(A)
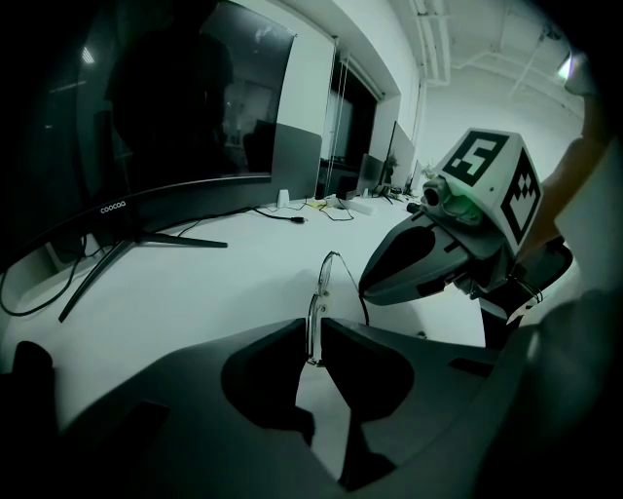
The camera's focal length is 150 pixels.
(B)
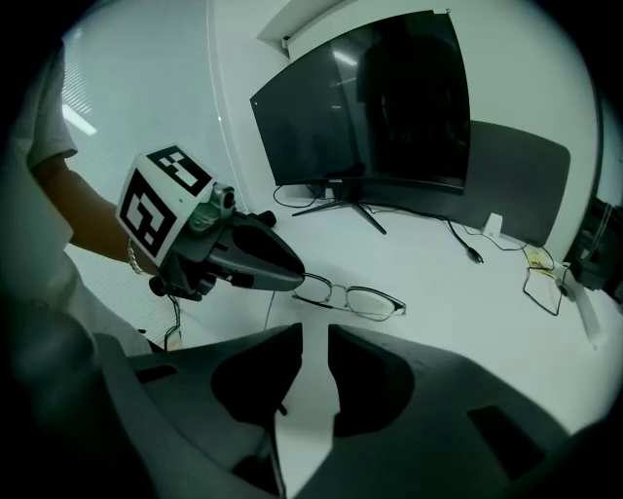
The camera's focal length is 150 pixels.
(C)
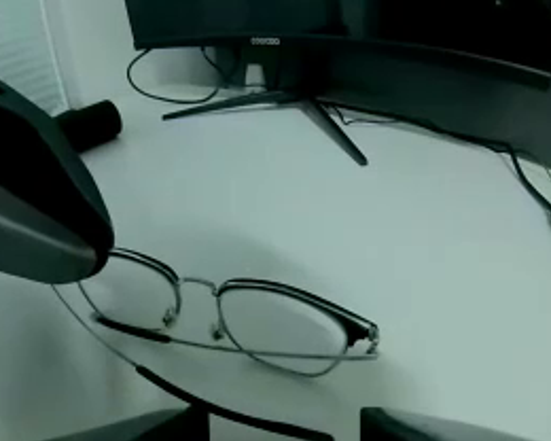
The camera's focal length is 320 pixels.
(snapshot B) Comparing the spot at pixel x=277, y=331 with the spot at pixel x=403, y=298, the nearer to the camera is the spot at pixel x=277, y=331.
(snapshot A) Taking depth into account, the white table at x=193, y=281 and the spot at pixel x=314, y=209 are 43.6 cm apart.
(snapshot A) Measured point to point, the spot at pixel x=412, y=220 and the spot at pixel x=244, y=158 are 31.5 cm apart.
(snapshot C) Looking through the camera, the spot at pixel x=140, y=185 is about 31.8 cm away.
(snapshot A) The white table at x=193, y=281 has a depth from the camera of 17.6 cm.
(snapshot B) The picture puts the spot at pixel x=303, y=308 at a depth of 21.0 cm.
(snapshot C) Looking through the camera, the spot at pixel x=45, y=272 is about 11.1 cm away.
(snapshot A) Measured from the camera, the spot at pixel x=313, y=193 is 59.0 cm away.
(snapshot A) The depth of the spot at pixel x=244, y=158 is 25.3 cm.
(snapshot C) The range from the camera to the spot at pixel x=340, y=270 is 20.0 cm.
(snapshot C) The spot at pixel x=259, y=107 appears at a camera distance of 50.7 cm.
